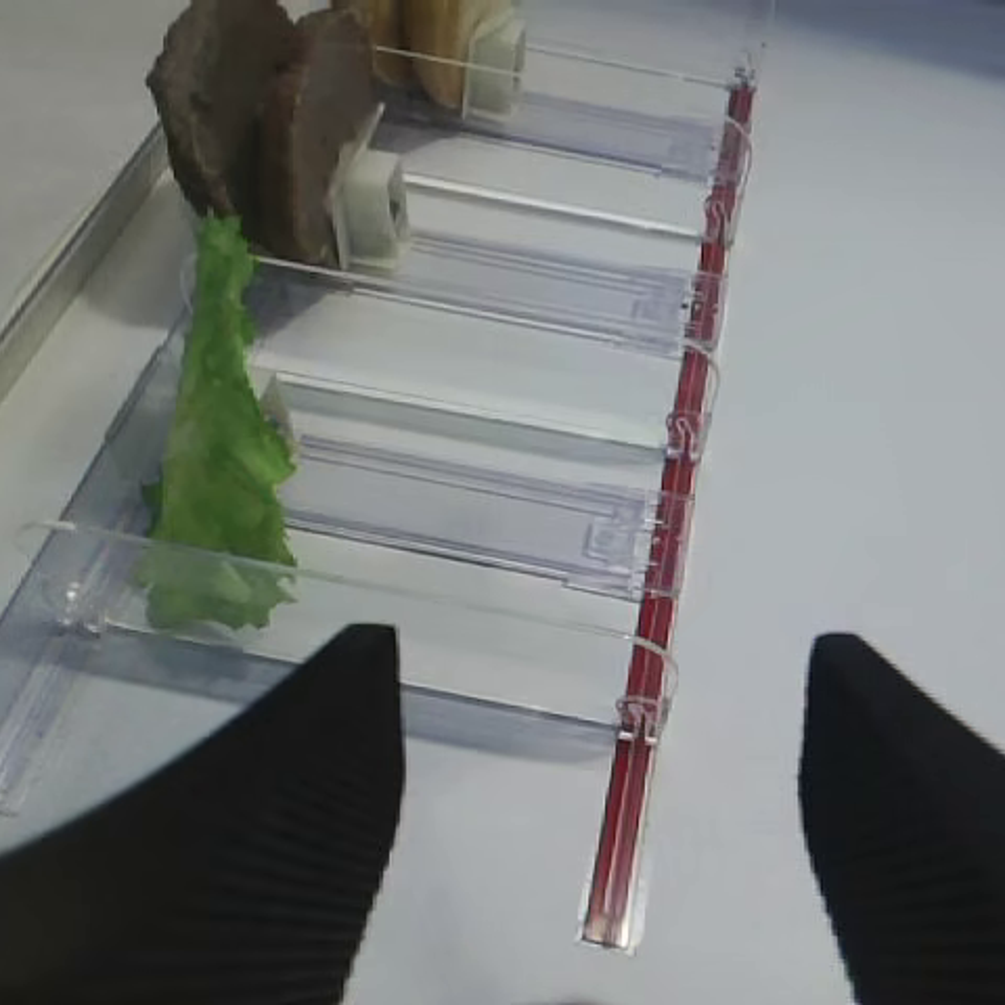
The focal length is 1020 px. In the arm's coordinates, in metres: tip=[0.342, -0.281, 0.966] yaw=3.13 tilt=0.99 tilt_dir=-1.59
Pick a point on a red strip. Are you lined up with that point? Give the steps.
Red strip: at (662, 608)
Where the gripper would land if lowered vertically: (594, 957)
Gap right in the image ≈ 0.021 m
Gap up in the image ≈ 0.101 m
Image right, in the arm's axes = (cos(yaw), sin(yaw)) = (cos(3.13), sin(3.13)) = (-1.000, 0.012)
Image up, in the arm's axes = (-sin(yaw), cos(yaw)) = (-0.012, -1.000)
Move = gap right * image right + gap up * image up = 0.021 * (-1.000, 0.012) + 0.101 * (-0.012, -1.000) = (-0.022, -0.101) m
New position = tip + move = (0.342, -0.281) + (-0.022, -0.101) = (0.320, -0.382) m
Length of the move = sqrt((-0.022)^2 + (-0.101)^2) = 0.103 m
Lined up (within 0.02 m)? 0.103 >= 0.02, so no
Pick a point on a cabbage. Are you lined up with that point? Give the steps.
Cabbage: at (216, 453)
Where the gripper would land if lowered vertically: (594, 957)
Gap right in the image ≈ -0.098 m
Gap up in the image ≈ 0.104 m
Image right, in the arm's axes = (cos(yaw), sin(yaw)) = (cos(3.13), sin(3.13)) = (-1.000, 0.012)
Image up, in the arm's axes = (-sin(yaw), cos(yaw)) = (-0.012, -1.000)
Move = gap right * image right + gap up * image up = -0.098 * (-1.000, 0.012) + 0.104 * (-0.012, -1.000) = (0.097, -0.105) m
New position = tip + move = (0.342, -0.281) + (0.097, -0.105) = (0.439, -0.386) m
Length of the move = sqrt(0.097^2 + (-0.105)^2) = 0.143 m
Lined up (within 0.02 m)? 0.143 >= 0.02, so no
